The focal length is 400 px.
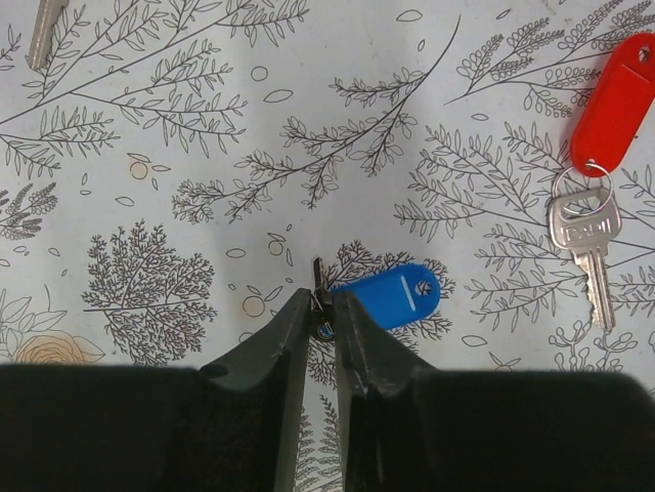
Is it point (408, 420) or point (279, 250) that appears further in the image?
point (279, 250)

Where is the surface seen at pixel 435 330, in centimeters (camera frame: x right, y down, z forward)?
(4.1, 3.1, 15.5)

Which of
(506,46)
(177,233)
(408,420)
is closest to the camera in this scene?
(408,420)

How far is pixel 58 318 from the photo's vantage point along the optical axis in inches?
6.76

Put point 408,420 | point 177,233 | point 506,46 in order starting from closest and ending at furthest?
point 408,420 < point 506,46 < point 177,233

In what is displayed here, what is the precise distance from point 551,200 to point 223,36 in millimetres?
138

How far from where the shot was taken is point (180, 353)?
16.7 cm

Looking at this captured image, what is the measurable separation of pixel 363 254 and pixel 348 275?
0.010 meters

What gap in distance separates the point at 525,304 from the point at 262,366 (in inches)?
4.43

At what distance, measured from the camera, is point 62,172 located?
0.539ft

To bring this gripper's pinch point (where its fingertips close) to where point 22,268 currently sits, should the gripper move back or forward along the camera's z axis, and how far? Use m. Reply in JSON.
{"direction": "forward", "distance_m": 0.022}

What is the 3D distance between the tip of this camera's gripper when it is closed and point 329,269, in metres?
0.014

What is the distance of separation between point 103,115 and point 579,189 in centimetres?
18.6

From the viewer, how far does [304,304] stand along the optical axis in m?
0.127

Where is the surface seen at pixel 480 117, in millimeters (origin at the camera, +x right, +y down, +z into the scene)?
(55, -49, 145)

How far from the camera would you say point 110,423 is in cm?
3.1

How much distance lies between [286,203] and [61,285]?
4.13 inches

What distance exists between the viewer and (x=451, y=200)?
0.149 meters

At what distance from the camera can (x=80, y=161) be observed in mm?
163

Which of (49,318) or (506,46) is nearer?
(506,46)

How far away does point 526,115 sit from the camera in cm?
14.3

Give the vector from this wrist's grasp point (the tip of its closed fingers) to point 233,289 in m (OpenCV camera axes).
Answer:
(-0.035, -0.003, 0.012)

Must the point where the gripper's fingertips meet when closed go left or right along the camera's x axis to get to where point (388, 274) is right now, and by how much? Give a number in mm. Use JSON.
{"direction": "right", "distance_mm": 26}

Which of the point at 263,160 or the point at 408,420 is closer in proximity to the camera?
the point at 408,420

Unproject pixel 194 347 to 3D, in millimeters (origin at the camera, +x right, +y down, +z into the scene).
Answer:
(-57, 40, 166)

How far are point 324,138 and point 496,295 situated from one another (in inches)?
3.48

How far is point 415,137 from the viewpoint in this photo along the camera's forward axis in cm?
14.8
